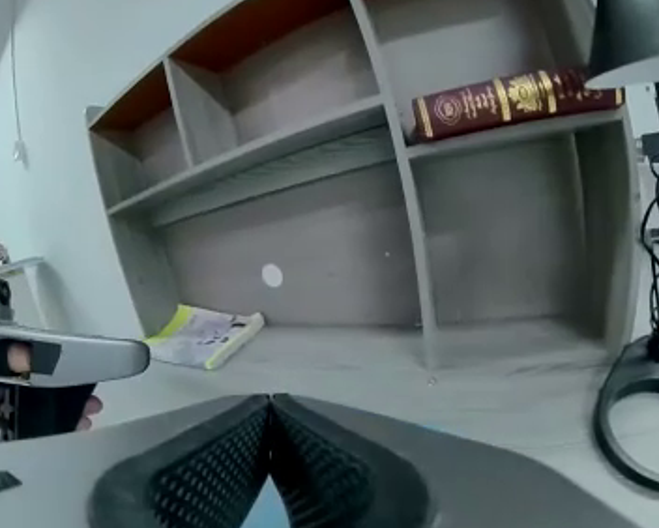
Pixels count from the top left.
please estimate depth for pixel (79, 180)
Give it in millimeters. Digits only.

732

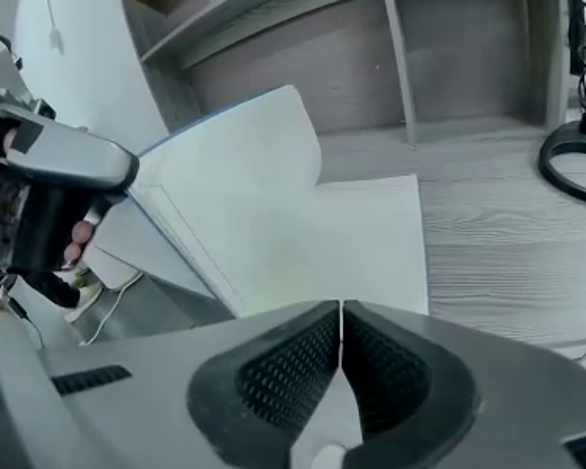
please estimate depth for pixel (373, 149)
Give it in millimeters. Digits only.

380

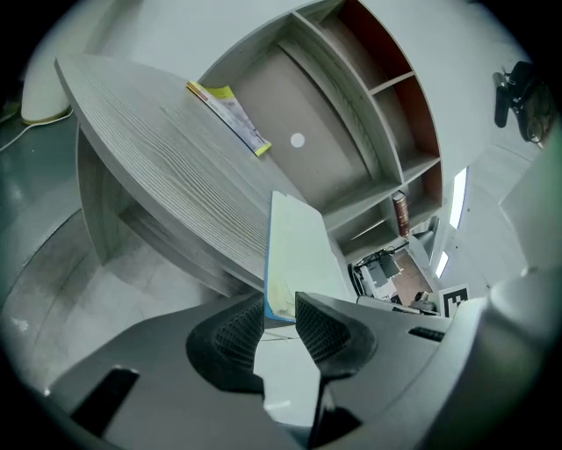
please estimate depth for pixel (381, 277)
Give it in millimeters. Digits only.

1925

